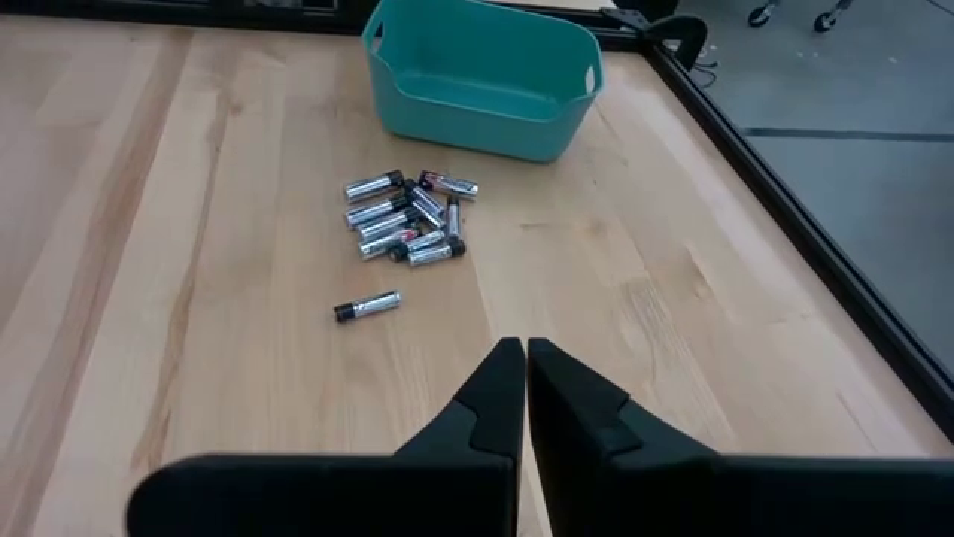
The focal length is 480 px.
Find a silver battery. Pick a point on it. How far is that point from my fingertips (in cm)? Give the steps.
Where the fingertips would meet: at (527, 354), depth ≈ 10.9 cm
Silver battery: at (441, 184), depth ≈ 39.8 cm
Forward = object depth - fingertip depth = 39.8 - 10.9 = 28.9 cm
Right of the fingertips ≈ -4.3 cm
Down from the fingertips ≈ -9.1 cm
Distance = √(forward² + right² + down²) = √(28.9² + (-4.3)² + (-9.1)²) = 30.6 cm
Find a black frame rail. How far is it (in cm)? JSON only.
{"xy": [628, 32], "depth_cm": 63.6}
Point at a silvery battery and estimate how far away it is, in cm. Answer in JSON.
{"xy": [376, 246], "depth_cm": 34.5}
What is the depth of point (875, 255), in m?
1.924
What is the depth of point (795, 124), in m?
2.526
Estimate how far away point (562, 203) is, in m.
0.421
